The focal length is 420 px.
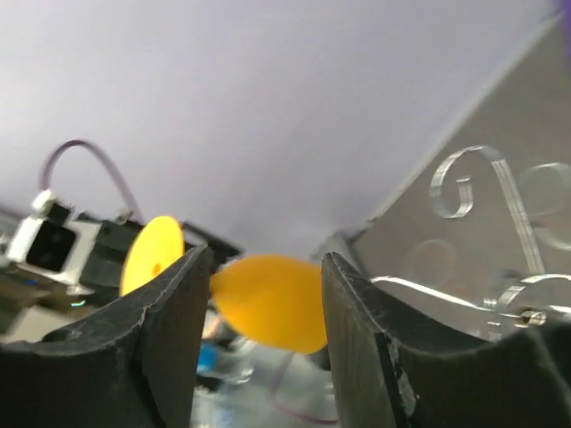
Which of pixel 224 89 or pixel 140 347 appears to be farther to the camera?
pixel 224 89

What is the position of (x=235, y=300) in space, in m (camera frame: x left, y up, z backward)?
(0.038, -0.065, -0.319)

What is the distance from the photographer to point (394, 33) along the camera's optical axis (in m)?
0.739

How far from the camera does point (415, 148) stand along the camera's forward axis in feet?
2.854

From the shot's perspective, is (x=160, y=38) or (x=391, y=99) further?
(x=391, y=99)

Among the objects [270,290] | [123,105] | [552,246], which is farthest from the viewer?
[123,105]

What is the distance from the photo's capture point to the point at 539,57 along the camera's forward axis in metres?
0.701

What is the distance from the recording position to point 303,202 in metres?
0.892

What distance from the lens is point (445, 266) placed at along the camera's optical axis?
26.32 inches

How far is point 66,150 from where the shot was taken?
2.421ft

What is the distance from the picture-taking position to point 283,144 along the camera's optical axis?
2.662 feet

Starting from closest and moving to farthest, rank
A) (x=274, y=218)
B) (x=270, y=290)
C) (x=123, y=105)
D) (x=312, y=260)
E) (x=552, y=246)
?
(x=270, y=290)
(x=552, y=246)
(x=123, y=105)
(x=274, y=218)
(x=312, y=260)

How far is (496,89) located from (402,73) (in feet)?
0.540

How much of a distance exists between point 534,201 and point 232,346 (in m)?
0.695

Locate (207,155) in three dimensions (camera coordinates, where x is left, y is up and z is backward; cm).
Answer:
(14.8, 11.1, -79.3)

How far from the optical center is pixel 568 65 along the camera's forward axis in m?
0.649

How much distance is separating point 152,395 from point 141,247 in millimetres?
237

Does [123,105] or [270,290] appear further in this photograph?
[123,105]

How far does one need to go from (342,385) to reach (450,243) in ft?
2.055

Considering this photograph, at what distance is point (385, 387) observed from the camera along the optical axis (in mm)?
67

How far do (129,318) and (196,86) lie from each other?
2.276 ft

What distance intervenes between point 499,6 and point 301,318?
0.714 m

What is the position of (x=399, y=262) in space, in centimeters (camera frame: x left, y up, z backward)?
(-20.0, -8.5, -75.0)
